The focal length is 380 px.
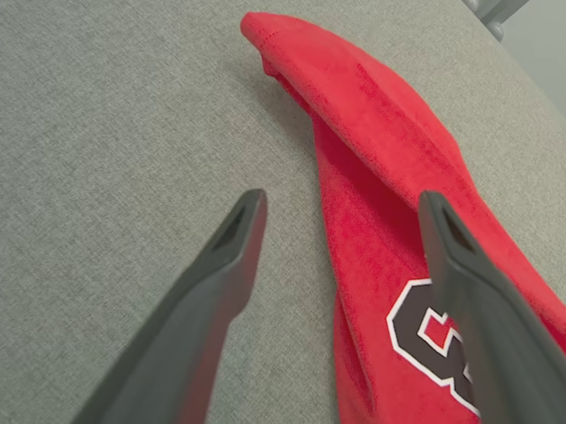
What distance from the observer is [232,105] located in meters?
0.207

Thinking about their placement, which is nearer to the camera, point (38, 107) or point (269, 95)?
point (38, 107)

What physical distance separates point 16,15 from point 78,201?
10.6 centimetres

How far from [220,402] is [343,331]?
0.059 m

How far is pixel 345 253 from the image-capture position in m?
0.177

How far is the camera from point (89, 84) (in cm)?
19.2

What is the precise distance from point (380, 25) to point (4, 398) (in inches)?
11.86

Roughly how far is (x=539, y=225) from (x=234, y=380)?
0.213 meters

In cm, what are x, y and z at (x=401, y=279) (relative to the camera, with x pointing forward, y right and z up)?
(17.1, 5.4, -3.1)

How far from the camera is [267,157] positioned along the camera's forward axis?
203mm

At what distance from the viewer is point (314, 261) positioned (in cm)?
18.8

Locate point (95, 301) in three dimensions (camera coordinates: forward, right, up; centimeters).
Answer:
(16.7, -7.6, -3.7)

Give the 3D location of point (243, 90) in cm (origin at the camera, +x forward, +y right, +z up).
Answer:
(21.3, -2.2, 6.9)

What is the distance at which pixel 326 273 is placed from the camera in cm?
18.9

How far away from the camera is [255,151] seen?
20.2 centimetres

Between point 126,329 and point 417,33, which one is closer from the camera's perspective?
point 126,329

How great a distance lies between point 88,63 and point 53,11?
36 mm

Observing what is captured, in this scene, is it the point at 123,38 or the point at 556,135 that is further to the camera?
the point at 556,135

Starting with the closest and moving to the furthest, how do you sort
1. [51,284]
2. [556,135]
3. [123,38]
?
[51,284], [123,38], [556,135]

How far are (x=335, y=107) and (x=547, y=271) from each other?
178 millimetres

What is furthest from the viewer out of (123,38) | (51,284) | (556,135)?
(556,135)

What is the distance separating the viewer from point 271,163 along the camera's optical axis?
0.663 ft

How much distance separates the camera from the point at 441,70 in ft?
0.898
